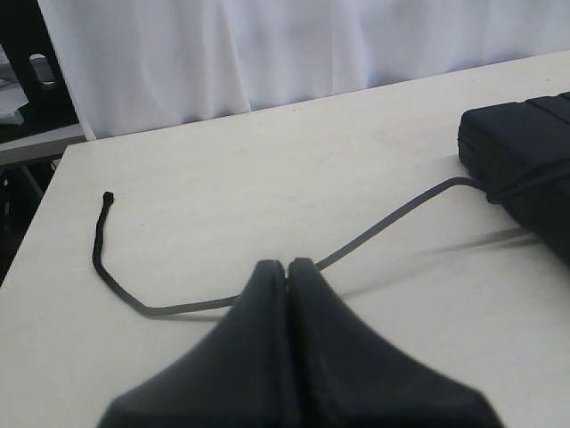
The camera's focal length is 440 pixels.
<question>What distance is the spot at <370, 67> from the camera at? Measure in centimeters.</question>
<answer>approx. 69.0 cm</answer>
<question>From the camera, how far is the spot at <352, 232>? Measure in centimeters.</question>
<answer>approx. 40.5 cm</answer>
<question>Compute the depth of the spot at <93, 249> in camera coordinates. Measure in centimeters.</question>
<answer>approx. 43.3 cm</answer>
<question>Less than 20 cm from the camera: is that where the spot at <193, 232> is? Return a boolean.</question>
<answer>false</answer>
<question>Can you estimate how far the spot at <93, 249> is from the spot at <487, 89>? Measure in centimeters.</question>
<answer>approx. 55.9 cm</answer>
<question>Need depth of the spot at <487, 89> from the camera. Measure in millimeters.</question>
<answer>approx. 635 mm</answer>
